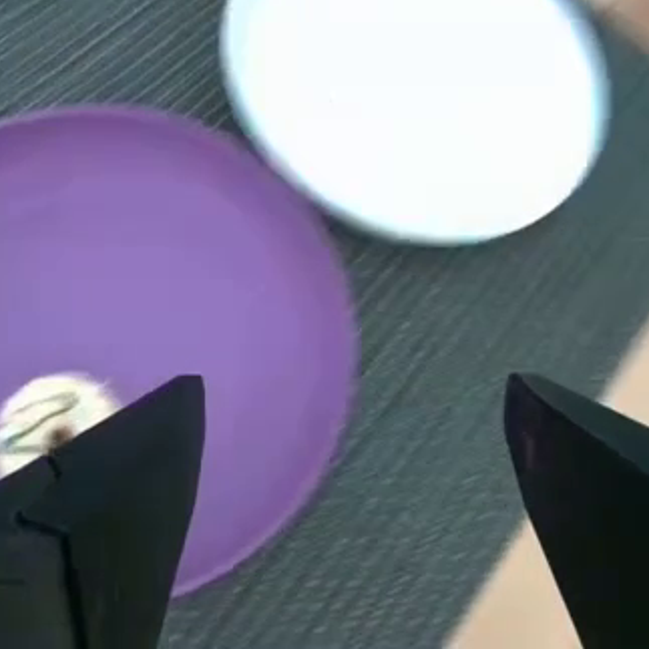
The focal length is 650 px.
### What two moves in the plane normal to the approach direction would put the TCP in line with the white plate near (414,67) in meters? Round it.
0.05 m right, 0.05 m up.

